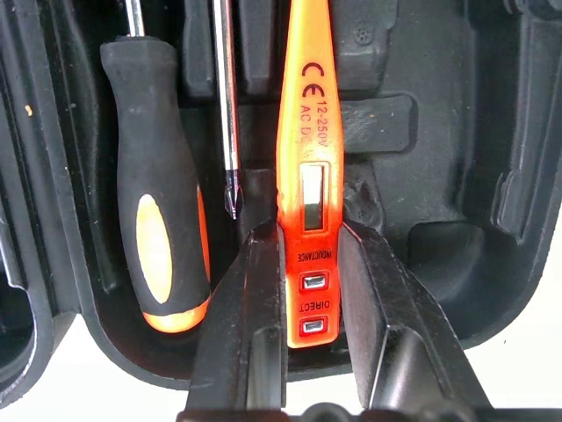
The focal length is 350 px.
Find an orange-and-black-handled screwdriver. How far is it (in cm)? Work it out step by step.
Location: (159, 228)
Opposite edges: (118, 170), (193, 161)
Size in pixels = sqrt((193 - 118)^2 + (170 - 161)^2) = 76 px
Actual size ≈ 1.9 cm
Depth = focal length * actual size / size in pixels = 350 * 1.9 / 76 = 8.8 cm
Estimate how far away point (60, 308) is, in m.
0.094
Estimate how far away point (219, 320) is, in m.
0.061
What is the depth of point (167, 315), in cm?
9.9
